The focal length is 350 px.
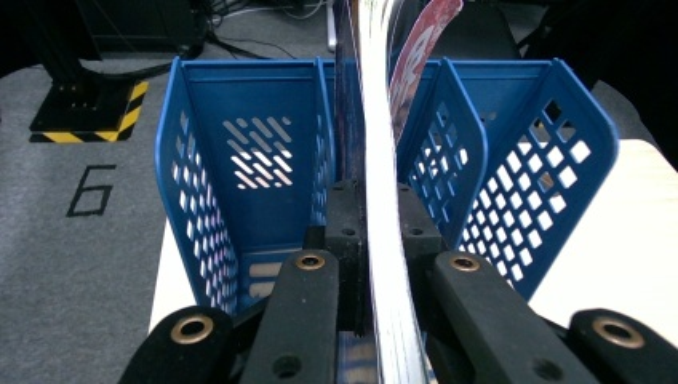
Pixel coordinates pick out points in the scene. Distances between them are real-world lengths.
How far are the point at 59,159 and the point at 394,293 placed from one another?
1.541 m

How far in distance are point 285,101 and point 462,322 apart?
212 mm

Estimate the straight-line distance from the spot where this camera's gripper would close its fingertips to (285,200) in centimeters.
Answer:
24.0

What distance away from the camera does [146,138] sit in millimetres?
1322

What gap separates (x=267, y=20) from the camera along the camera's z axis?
200.7 centimetres

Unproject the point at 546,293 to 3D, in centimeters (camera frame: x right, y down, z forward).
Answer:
(26.0, 12.7, 43.3)

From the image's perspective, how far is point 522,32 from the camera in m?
1.734

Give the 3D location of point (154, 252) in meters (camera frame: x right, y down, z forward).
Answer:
(-0.570, 0.184, 1.065)

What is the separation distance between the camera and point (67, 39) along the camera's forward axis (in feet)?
3.919

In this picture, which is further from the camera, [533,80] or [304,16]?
[304,16]

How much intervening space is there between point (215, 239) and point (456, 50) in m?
1.070

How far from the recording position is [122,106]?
136.2 centimetres

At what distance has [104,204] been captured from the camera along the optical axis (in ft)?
3.753

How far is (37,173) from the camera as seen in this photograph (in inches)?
46.67

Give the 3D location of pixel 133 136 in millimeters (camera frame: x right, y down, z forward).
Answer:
(-785, -212, 1318)

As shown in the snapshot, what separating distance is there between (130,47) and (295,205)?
173.2 centimetres

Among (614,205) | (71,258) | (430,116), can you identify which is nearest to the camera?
(430,116)

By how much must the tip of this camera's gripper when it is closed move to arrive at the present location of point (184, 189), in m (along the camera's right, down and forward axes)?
(-0.099, -0.009, 0.087)

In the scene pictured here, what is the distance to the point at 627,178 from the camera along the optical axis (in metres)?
0.562

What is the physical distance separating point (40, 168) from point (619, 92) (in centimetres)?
228.6

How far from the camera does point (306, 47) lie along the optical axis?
1883 millimetres

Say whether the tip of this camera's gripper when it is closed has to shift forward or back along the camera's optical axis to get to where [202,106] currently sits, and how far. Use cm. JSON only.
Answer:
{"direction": "forward", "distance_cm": 12.1}

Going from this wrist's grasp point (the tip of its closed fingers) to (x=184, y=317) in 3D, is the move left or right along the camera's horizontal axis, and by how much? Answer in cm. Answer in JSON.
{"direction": "left", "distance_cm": 3.7}

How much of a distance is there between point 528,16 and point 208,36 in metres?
1.708

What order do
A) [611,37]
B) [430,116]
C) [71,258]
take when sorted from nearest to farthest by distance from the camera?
1. [430,116]
2. [71,258]
3. [611,37]

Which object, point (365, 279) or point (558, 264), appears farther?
point (558, 264)

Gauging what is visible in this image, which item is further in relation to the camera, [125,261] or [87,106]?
[87,106]
